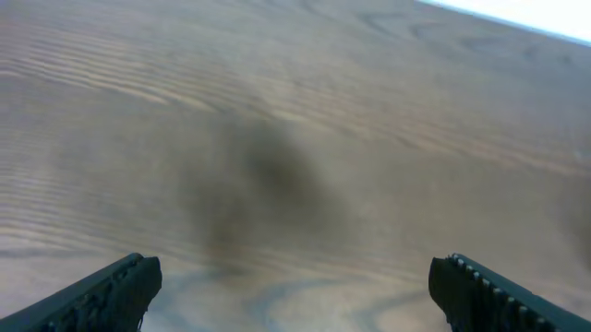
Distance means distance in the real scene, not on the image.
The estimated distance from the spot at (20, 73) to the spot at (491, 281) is 473 millimeters.
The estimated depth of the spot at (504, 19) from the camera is 608 millimeters.
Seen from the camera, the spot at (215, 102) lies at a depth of 377 millimeters.
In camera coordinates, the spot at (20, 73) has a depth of 341 millimeters.
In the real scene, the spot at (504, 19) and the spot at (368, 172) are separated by 509 millimeters, point to point.
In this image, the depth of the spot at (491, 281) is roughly 72 millimeters.
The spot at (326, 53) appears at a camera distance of 458 millimeters.
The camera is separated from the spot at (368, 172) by 380 millimeters.
